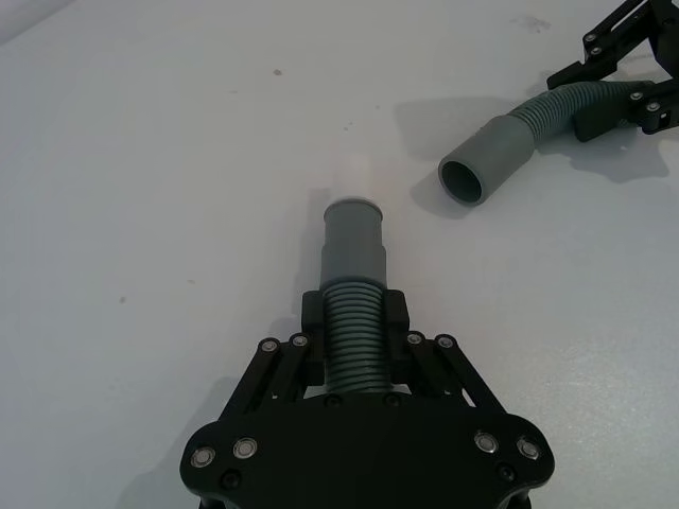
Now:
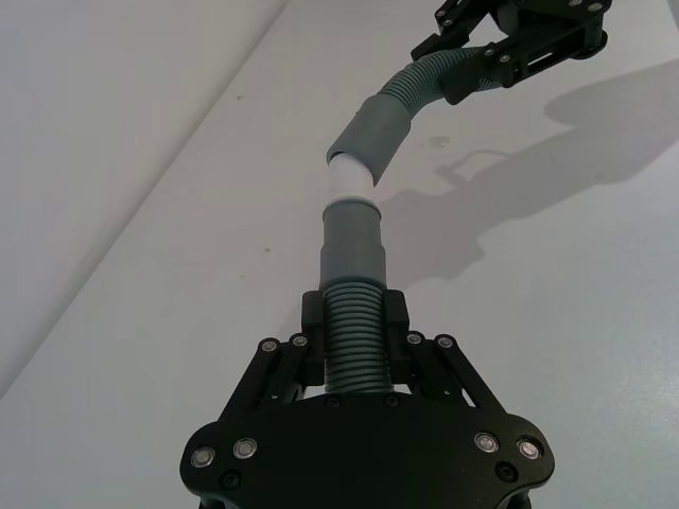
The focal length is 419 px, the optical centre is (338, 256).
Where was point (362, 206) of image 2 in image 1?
moved
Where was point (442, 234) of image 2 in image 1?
hidden
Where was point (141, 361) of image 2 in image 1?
[78, 128]
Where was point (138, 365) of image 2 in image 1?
[71, 131]
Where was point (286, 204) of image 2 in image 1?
[337, 23]
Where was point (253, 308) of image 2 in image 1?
[254, 120]
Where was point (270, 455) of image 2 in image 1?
on the gripper
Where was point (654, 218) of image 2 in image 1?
out of view
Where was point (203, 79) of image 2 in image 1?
out of view
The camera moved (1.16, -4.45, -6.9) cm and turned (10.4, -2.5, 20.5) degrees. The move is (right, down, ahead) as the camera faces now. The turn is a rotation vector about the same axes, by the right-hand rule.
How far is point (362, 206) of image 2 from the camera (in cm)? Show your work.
Same point in image 1: it moved, so can't triangulate
Depth ≈ 16.3 cm
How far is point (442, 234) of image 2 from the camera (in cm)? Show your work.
Same point in image 1: hidden, so can't triangulate
Depth ≈ 29.8 cm
